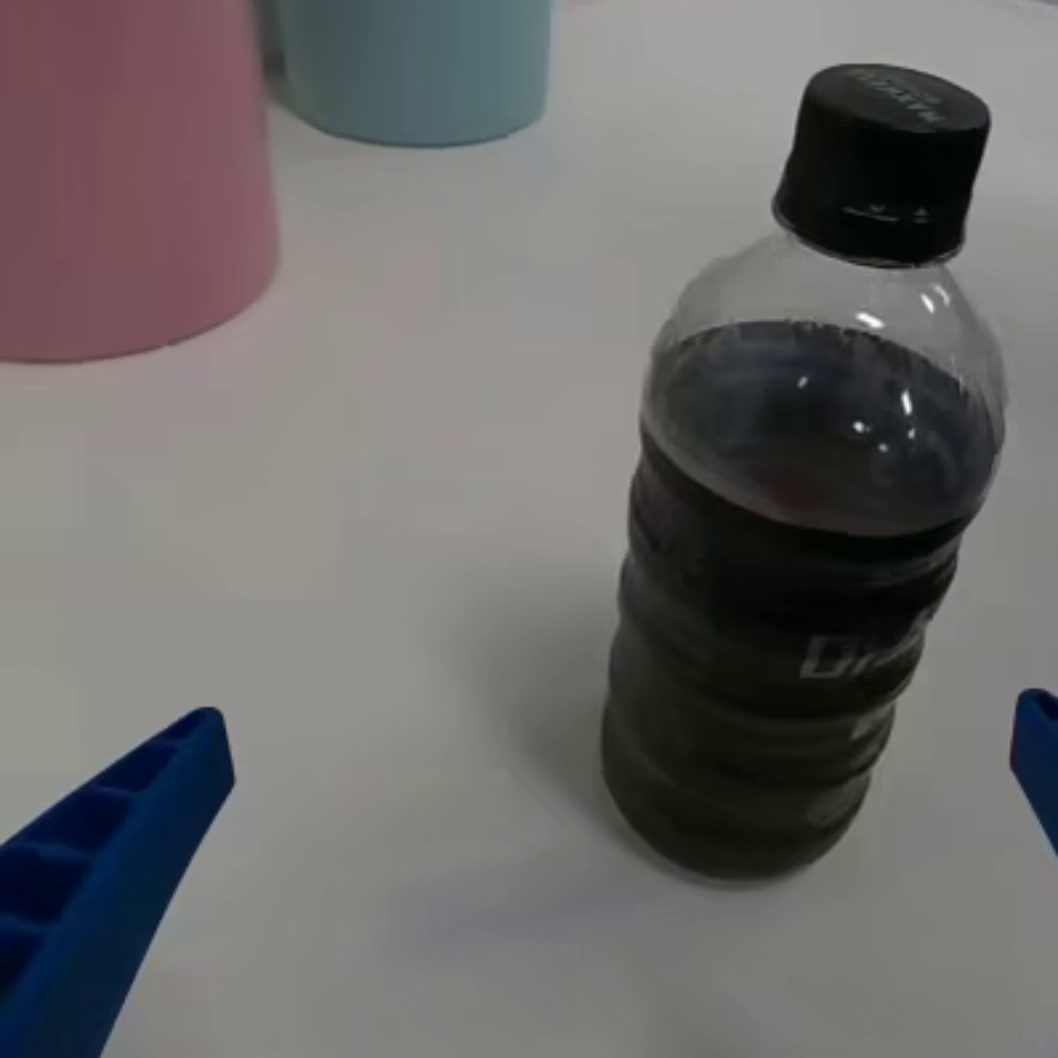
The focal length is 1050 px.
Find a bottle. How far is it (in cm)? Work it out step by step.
Location: (814, 445)
Endpoints: (644, 451), (984, 495)
Apparent span = sqrt((984 - 644)^2 + (495 - 451)^2) = 343 px
Real span ≈ 6.2 cm
Distance = focal length * real span / apparent span = 1050 * 6.2 / 343 = 19.0 cm
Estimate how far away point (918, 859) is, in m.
0.26
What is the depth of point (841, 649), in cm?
19.8
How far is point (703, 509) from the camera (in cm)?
18.8
